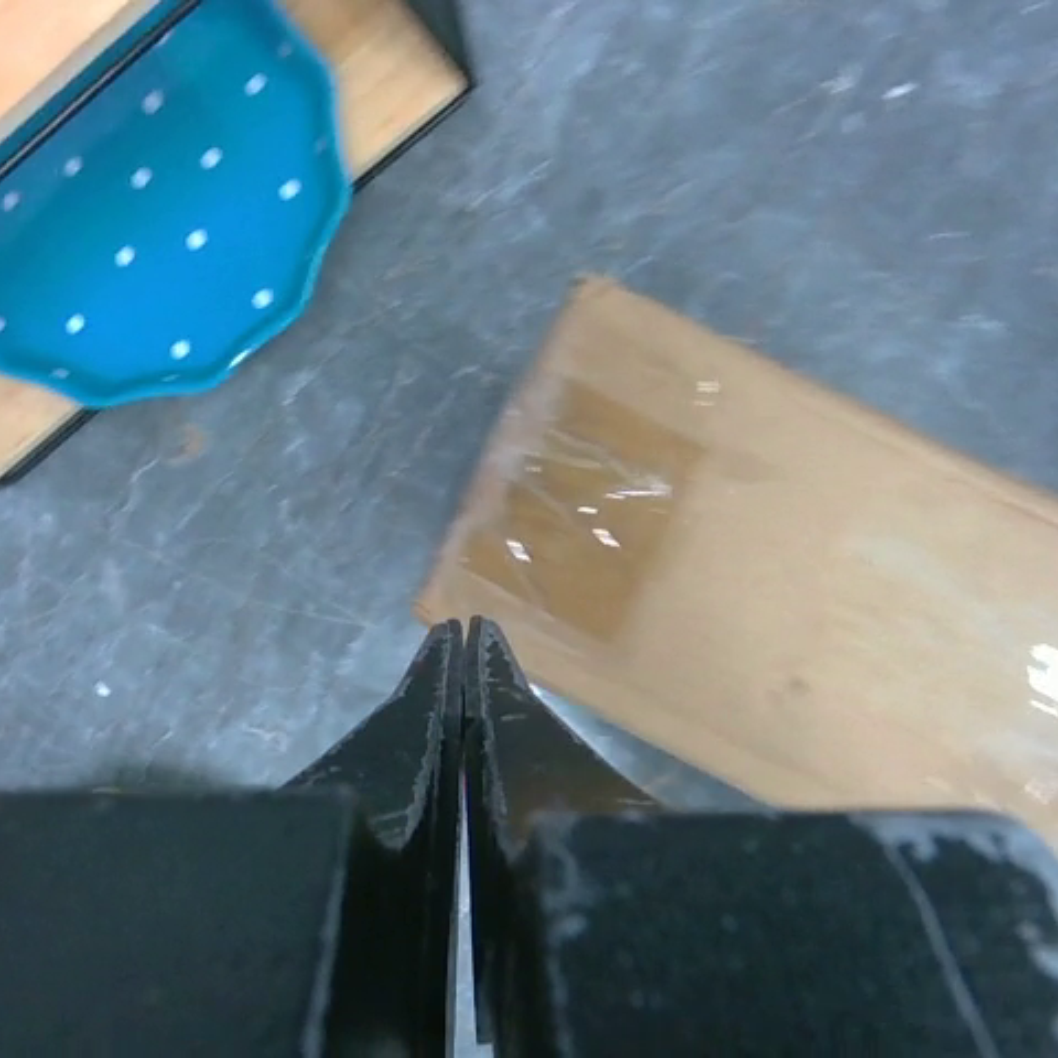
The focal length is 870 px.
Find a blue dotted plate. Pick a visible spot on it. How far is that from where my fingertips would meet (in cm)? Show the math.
Where the fingertips would meet: pixel (466, 641), depth ≈ 14.9 cm
Blue dotted plate: pixel (157, 241), depth ≈ 38.0 cm
Ahead = object depth - fingertip depth = 38.0 - 14.9 = 23.1 cm
Right of the fingertips ≈ -13.9 cm
Down from the fingertips ≈ -14.7 cm
Total distance = √(ahead² + right² + down²) = √(23.1² + (-13.9)² + (-14.7)²) = 30.7 cm
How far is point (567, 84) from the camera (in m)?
0.385
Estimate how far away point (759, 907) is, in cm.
3.1
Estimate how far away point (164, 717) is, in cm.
41.1
